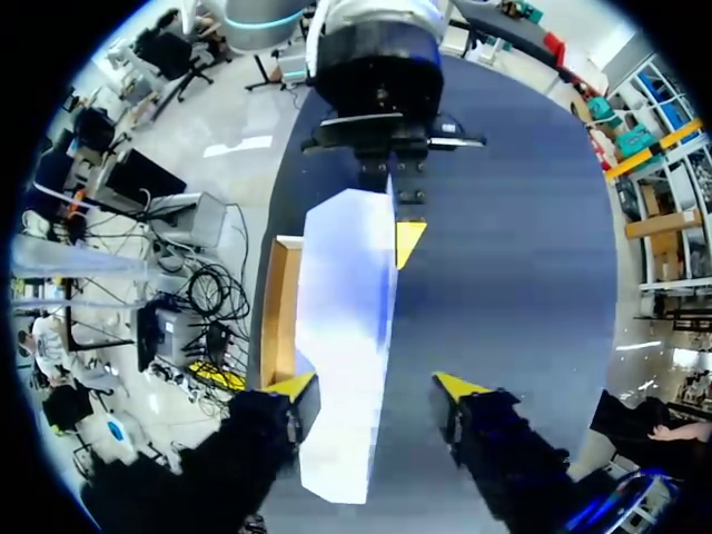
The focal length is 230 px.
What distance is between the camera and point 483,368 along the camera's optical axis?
285mm

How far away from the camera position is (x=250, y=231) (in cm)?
96.0

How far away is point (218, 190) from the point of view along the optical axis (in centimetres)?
107.4

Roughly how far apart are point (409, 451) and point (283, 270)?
311 mm

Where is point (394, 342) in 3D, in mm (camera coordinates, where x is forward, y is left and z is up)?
(285, -28, -71)

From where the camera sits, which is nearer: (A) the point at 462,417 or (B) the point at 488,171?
(A) the point at 462,417

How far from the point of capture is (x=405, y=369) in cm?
28.4

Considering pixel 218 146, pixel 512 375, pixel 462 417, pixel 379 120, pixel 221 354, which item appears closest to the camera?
pixel 462 417

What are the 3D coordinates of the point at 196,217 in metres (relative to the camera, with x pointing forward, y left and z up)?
(0.746, 0.740, 0.285)

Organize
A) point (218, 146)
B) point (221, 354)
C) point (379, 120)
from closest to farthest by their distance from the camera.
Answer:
point (379, 120) → point (221, 354) → point (218, 146)

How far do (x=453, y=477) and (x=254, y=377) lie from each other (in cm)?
35.8

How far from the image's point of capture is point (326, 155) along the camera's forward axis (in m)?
0.300

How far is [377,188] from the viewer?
159 mm

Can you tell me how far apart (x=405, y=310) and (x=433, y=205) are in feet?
0.484

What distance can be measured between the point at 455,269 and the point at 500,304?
0.275 ft

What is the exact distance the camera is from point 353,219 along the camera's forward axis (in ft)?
0.426

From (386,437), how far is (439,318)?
0.184 metres

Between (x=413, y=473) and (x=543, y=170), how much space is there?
56.9cm

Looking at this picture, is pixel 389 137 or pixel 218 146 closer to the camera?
pixel 389 137

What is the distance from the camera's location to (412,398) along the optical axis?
281 millimetres

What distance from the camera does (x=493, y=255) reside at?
0.295 m

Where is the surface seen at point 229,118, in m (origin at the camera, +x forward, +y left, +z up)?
(1.131, 1.039, 1.217)

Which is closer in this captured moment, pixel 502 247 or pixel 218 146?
pixel 502 247
